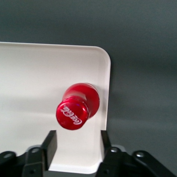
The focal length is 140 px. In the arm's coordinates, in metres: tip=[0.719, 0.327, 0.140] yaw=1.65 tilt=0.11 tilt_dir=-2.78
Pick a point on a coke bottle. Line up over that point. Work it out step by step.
Coke bottle: pixel (77, 104)
Going straight down, the gripper lands at: (83, 112)
Gap right in the picture ~ 0.004 m
Gap up in the picture ~ 0.040 m
Picture right, in the arm's axes = (cos(yaw), sin(yaw)) = (cos(1.65), sin(1.65)) = (-0.079, 0.997)
Picture up, in the arm's axes = (-sin(yaw), cos(yaw)) = (-0.997, -0.079)
Move = gap right * picture right + gap up * picture up = 0.004 * (-0.079, 0.997) + 0.040 * (-0.997, -0.079) = (-0.040, 0.001) m
Target = tip + move = (0.719, 0.327) + (-0.040, 0.001) = (0.679, 0.328) m
Distance to move = sqrt((-0.040)**2 + 0.001**2) = 0.040 m
Lined up already (within 0.02 m)? 0.040 >= 0.02, so no
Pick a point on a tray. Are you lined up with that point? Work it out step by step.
Tray: pixel (10, 85)
Going straight down, the gripper lands at: (83, 112)
Gap right in the picture ~ -0.160 m
Gap up in the picture ~ 0.060 m
Picture right, in the arm's axes = (cos(yaw), sin(yaw)) = (cos(1.65), sin(1.65)) = (-0.079, 0.997)
Picture up, in the arm's axes = (-sin(yaw), cos(yaw)) = (-0.997, -0.079)
Move = gap right * picture right + gap up * picture up = -0.160 * (-0.079, 0.997) + 0.060 * (-0.997, -0.079) = (-0.047, -0.164) m
Target = tip + move = (0.719, 0.327) + (-0.047, -0.164) = (0.672, 0.163) m
Distance to move = sqrt((-0.047)**2 + (-0.164)**2) = 0.171 m
Lined up (within 0.02 m)? 0.171 >= 0.02, so no
